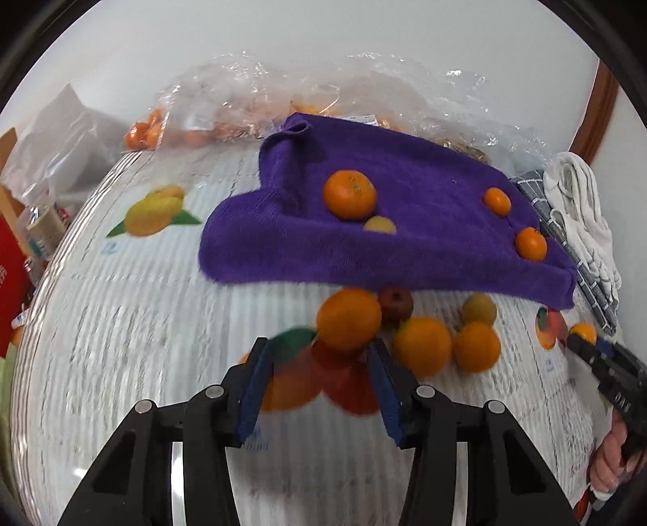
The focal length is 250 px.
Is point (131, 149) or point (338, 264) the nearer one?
point (338, 264)

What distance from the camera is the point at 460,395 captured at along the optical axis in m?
0.12

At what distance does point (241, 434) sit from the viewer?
0.06m

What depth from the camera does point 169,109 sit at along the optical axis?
7.79 inches

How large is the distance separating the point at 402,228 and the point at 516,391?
0.16 metres

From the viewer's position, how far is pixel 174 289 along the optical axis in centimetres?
13.4

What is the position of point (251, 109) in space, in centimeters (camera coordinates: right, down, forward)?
(-7.7, -19.3, 22.4)

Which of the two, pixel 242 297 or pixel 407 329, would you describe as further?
pixel 242 297

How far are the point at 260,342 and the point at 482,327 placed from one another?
0.12 meters

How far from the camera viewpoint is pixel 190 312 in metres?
0.13

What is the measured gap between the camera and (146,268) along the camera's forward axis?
13.9cm

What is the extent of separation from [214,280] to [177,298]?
0.086 ft

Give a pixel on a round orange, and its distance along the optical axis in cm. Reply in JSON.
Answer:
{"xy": [349, 320], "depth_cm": 11.6}

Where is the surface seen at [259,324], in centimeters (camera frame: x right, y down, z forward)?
(-3.3, 2.4, 13.2)

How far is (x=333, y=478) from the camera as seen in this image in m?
0.09

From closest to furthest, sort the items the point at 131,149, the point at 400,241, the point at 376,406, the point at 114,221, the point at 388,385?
the point at 388,385
the point at 376,406
the point at 400,241
the point at 114,221
the point at 131,149

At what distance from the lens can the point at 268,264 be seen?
141mm

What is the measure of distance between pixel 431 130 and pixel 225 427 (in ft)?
1.27
